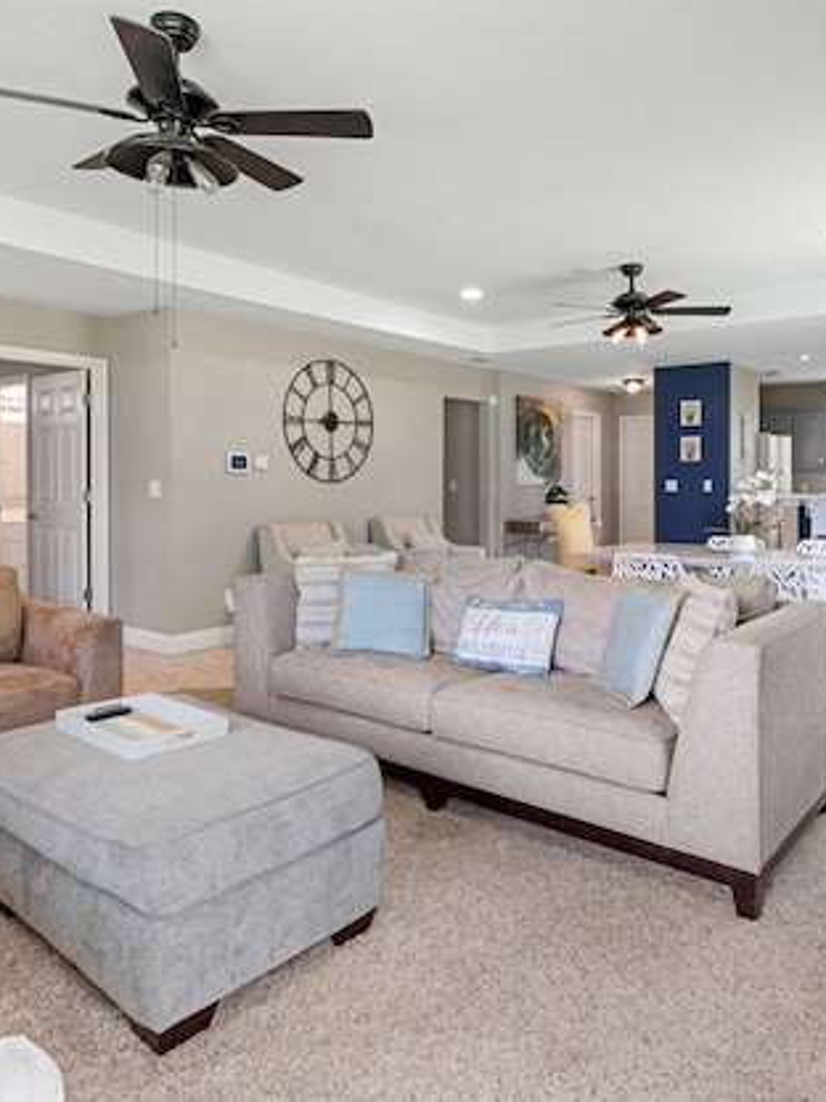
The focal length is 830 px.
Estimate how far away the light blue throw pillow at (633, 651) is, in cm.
269.9
